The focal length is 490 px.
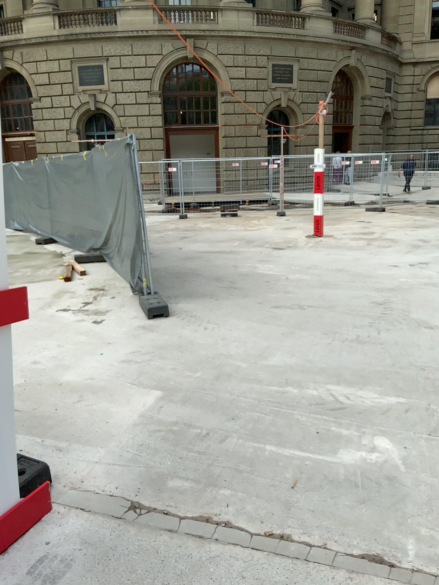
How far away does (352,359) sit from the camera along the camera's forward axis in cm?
421

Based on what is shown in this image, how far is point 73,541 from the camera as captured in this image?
84.1 inches

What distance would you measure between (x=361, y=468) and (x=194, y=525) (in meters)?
1.00

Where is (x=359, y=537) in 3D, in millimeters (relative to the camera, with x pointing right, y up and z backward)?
(621, -1104, -2180)

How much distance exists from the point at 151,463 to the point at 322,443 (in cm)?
102

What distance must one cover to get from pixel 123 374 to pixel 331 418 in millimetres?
1709

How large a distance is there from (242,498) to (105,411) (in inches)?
51.7

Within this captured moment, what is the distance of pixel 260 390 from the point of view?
11.9ft

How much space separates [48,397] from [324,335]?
8.55ft

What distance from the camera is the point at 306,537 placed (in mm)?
2180

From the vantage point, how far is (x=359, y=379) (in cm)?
380

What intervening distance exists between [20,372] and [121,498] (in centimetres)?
198

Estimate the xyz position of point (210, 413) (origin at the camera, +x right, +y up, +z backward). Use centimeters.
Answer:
(-7, -84, -332)

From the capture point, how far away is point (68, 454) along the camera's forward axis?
288 cm

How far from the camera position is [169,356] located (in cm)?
433

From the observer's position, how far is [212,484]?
8.43ft

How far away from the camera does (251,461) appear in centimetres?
277

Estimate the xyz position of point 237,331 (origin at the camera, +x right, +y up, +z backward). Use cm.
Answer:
(18, -41, -493)
